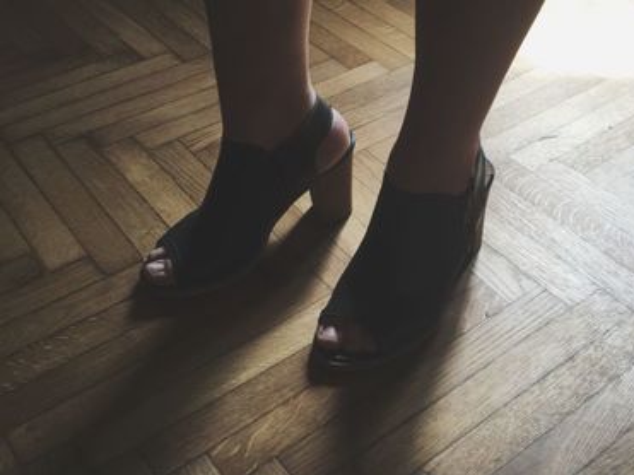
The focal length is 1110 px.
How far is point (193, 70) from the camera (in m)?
1.340
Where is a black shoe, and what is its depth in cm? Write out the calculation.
Pixel: (405, 269)
Endpoints: (334, 369), (486, 158)
Size in the image = sqrt((486 - 334)^2 + (369 - 158)^2) = 260 px
True size ≈ 21.9 cm
Distance = focal length * true size / size in the image = 1110 * 21.9 / 260 = 93.5 cm
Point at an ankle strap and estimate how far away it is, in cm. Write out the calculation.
Pixel: (311, 129)
Endpoints: (299, 152), (325, 103)
Size in the image = sqrt((325 - 299)^2 + (152 - 103)^2) = 55 px
True size ≈ 5.0 cm
Distance = focal length * true size / size in the image = 1110 * 5.0 / 55 = 100.9 cm
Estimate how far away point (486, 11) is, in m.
0.817
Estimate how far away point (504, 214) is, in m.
1.106
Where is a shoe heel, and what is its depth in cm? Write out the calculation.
Pixel: (334, 190)
Endpoints: (323, 221), (351, 140)
Size in the image = sqrt((351 - 323)^2 + (221 - 140)^2) = 86 px
True size ≈ 8.0 cm
Distance = focal length * true size / size in the image = 1110 * 8.0 / 86 = 103.3 cm
